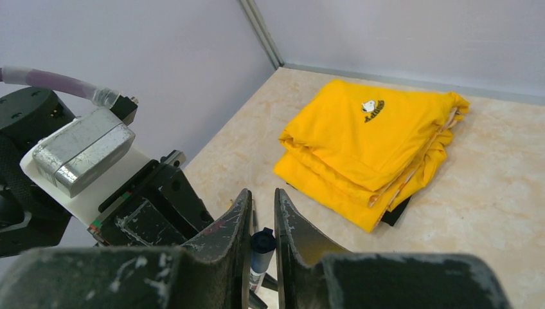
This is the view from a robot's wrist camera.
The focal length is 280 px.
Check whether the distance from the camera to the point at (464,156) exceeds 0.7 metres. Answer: no
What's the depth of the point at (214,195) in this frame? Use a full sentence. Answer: The camera sees the point at (214,195) at a depth of 0.670 metres.
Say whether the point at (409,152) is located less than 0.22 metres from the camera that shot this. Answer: no
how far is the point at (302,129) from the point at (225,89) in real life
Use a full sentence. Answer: The segment joining the point at (225,89) and the point at (302,129) has a length of 0.389 metres.
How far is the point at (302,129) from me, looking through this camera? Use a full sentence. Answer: In this image, the depth of the point at (302,129) is roughly 0.572 metres.
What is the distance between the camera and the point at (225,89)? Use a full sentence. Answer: The distance between the camera and the point at (225,89) comes out to 0.865 metres.
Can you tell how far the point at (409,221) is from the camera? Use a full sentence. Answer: The z-distance from the camera to the point at (409,221) is 0.435 metres.
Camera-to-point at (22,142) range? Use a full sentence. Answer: From the lens, the point at (22,142) is about 0.190 metres away.
